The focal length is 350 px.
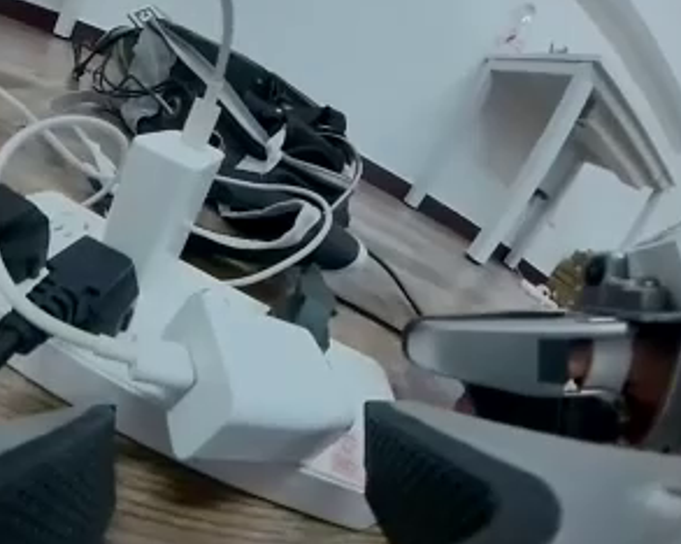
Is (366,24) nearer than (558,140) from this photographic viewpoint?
No

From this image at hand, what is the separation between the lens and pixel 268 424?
94 millimetres

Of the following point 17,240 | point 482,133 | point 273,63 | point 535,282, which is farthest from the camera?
point 535,282

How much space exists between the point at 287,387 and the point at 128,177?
0.10 metres

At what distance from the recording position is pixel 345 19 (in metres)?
1.18

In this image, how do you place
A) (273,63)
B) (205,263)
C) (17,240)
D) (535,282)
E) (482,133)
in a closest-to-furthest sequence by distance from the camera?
(17,240), (205,263), (273,63), (482,133), (535,282)

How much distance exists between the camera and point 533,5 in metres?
1.28

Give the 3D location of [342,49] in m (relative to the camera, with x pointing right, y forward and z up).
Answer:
(0.044, 1.233, 0.857)

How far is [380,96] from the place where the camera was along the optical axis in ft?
4.49

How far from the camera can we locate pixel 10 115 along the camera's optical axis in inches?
9.41

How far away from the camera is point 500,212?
1147mm

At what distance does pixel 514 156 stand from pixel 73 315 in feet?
6.32

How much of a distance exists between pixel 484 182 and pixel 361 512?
178.7 centimetres

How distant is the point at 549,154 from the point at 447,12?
738 millimetres

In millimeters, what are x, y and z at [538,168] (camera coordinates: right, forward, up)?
(638, 1073, 312)

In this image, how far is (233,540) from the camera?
0.369ft

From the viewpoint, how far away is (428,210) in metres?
1.69

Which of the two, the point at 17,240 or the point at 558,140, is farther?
the point at 558,140

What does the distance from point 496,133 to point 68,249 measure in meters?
1.81

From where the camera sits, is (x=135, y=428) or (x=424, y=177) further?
(x=424, y=177)

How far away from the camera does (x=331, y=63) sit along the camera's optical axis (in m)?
1.25

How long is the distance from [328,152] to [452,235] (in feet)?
3.93

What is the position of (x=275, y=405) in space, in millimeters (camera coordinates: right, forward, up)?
(-17, 96, -38)
